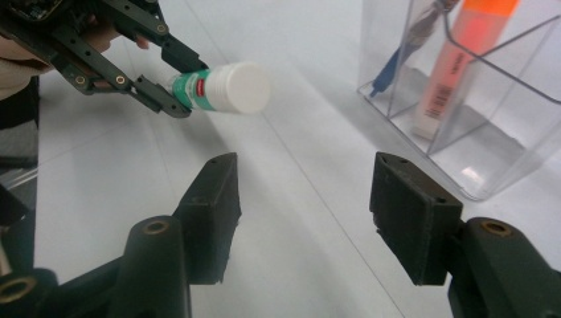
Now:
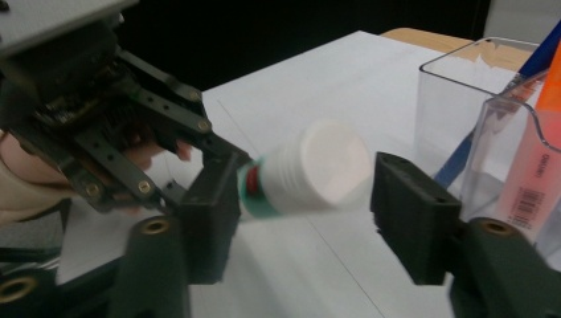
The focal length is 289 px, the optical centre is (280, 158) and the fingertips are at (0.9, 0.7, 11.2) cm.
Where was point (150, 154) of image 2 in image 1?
[109, 37]
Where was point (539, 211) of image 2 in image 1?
[448, 104]
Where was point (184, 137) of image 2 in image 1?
[143, 34]
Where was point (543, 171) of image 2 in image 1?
[457, 68]
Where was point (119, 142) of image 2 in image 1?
[81, 26]
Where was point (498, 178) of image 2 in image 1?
[424, 75]
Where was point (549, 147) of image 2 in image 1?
[461, 49]
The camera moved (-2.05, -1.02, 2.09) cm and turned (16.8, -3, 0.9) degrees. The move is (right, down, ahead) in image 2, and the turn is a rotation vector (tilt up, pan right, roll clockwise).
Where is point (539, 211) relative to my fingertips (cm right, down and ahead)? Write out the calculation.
Match in image 1: (448, 104)
Lens distortion: small
Corrected for the turn = (448, 104) rotated by (-16.8, 3, -0.9) degrees = (466, 186)
Disparity in x = 466 - 539 = -73 px
Pixels from centre = 466 - 280 = 186 px
Depth = (focal length * move right - pixels from centre * move ahead) / disparity = (289 * (-2.05) - 186 * 2.09) / (-73) = (-592.45 - 388.74) / (-73) = -981.19 / (-73) = 13.4 cm
Right of the camera: about 12.2 cm
Down from the camera: about 2.5 cm
From the fingertips = (right, down, depth) - fingertips = (12.2, 2.5, 13.4) - (0.9, 0.7, 11.2) = (11.3, 1.8, 2.2) cm
Between the fingers? no
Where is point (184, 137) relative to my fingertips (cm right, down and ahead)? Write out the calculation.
Match in image 1: (143, 34)
Lens distortion: small, but there's too little parallax to triangulate reliably
Depth: about 16.8 cm
Right of the camera = (x - centre x) * depth / focal length = (184 - 280) * 16.8 / 289 = -5.6 cm
Down from the camera = (y - centre y) * depth / focal length = (137 - 158) * 16.8 / 289 = -1.2 cm
From the fingertips = (right, down, depth) - fingertips = (-5.6, -1.2, 16.8) - (0.9, 0.7, 11.2) = (-6.5, -1.9, 5.6) cm
Between the fingers? no
